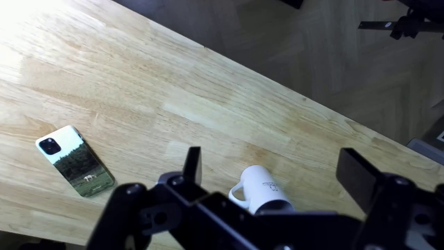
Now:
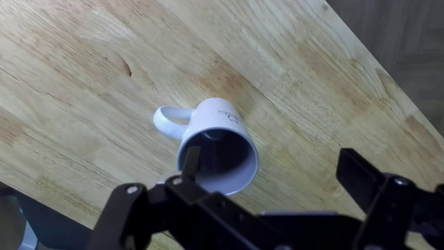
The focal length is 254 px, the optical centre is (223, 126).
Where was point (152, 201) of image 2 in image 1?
on the gripper
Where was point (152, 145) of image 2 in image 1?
hidden
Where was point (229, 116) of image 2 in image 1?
[271, 186]
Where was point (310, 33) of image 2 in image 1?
[299, 114]
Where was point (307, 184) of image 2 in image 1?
[321, 195]
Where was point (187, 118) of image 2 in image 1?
[241, 187]
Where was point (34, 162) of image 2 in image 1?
hidden
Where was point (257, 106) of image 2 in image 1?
[278, 162]
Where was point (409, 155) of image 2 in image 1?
[380, 159]
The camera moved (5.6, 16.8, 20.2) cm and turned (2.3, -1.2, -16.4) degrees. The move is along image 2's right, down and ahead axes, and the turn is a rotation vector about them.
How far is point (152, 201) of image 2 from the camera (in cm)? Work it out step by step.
In image 1: it moves with the camera, so can't triangulate
Estimated depth ~ 10.9 cm
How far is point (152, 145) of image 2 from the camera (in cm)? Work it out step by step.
In image 1: hidden, so can't triangulate
Estimated depth ~ 39.2 cm
